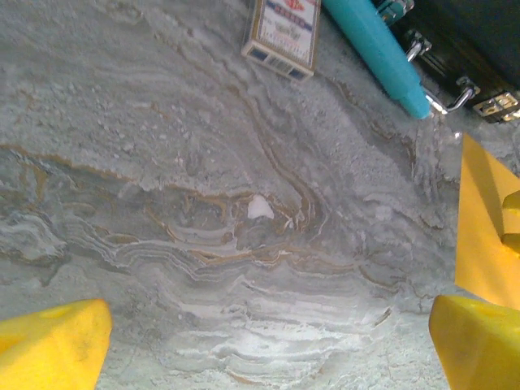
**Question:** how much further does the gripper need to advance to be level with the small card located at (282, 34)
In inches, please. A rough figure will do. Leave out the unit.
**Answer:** 8

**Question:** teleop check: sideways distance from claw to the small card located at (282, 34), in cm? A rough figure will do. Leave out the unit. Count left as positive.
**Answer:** -1

